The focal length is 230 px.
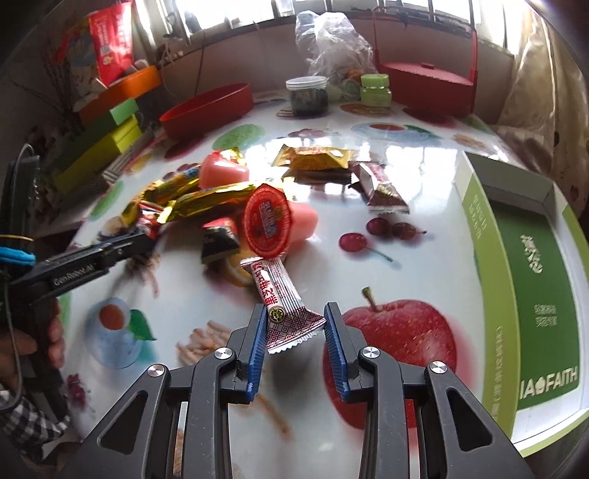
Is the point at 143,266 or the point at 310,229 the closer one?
the point at 310,229

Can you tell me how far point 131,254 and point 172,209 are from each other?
6.0 centimetres

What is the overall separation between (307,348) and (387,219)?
0.375ft

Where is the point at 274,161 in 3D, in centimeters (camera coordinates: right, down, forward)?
(-2.0, -9.4, 22.7)

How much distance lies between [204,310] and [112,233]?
20.9 centimetres

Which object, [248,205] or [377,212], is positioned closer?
[248,205]

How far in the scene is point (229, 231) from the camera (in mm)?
165

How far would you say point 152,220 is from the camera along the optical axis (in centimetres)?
19.3

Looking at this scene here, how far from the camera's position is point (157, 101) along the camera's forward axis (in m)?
0.50

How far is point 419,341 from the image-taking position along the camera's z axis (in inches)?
4.37

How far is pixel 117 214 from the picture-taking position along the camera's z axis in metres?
0.26

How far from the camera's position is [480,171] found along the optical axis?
0.14m

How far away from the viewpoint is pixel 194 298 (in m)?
0.16

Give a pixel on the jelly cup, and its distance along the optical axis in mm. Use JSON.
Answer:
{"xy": [279, 224], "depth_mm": 122}

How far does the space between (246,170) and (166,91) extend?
623 mm

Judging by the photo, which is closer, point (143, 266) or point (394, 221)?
point (394, 221)

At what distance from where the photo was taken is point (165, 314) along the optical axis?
15.2 cm

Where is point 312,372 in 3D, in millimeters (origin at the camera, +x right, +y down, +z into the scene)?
(10, 68, 114)

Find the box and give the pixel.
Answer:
[529, 280]
